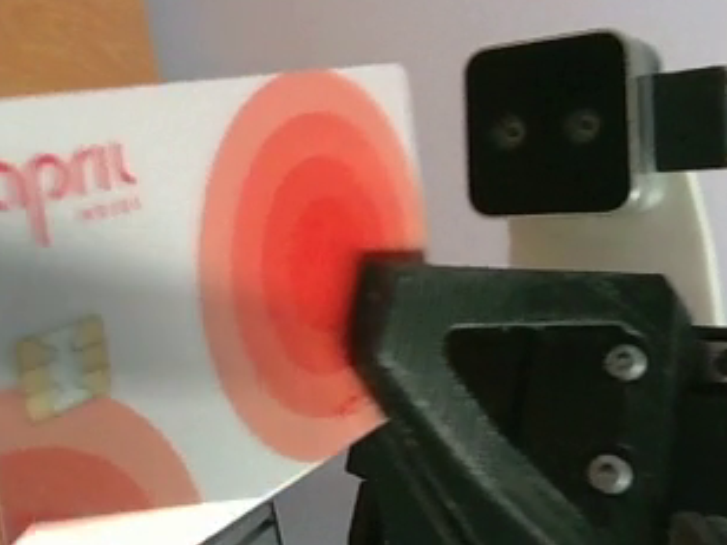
Measured from the camera, the farther of the point at (187, 508) and the point at (485, 506) is the point at (485, 506).
Of the two, the point at (131, 409) and the point at (695, 475), the farther is the point at (695, 475).
From the viewpoint of this photo, the point at (241, 402) is 11.3 cm away.
The distance from the camera to the point at (121, 331) is 9.7 cm.
From the lens, the point at (482, 496) is about 14.7 cm away.
